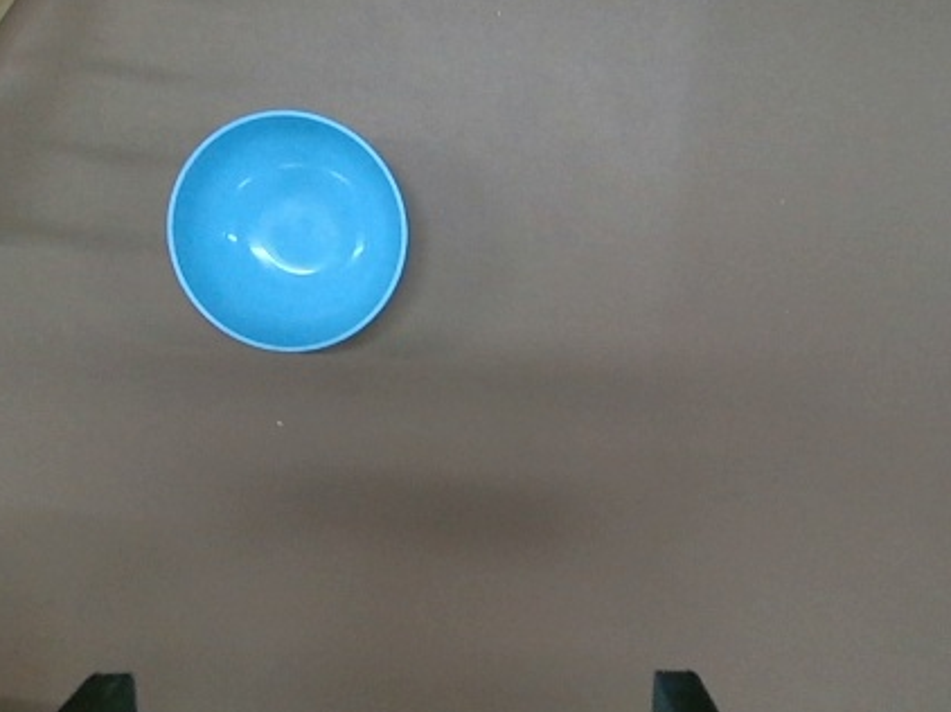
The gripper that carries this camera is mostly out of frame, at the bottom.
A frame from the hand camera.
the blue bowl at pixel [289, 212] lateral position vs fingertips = Left by 89mm
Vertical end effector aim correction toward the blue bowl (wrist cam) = Up
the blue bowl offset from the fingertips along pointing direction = 373mm
